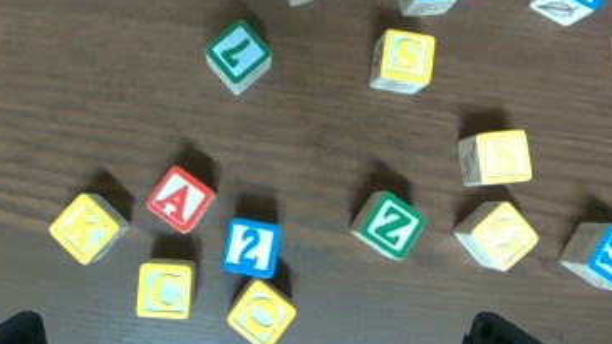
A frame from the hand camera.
Query: I'm about to grab the green-edged cube at (x=389, y=224). How wide is it (cm)?
Result: 3.4 cm
Query: Test: the yellow-faced cube at (x=264, y=311) width greater than 4.2 cm?
Result: no
Query: What's the camera depth reading for the green-edged cube at (x=389, y=224) (cm)?
Result: 31.4 cm
Query: what is distance of the yellow-faced cube at (x=264, y=311) to the camera
(in cm)
Result: 30.9 cm
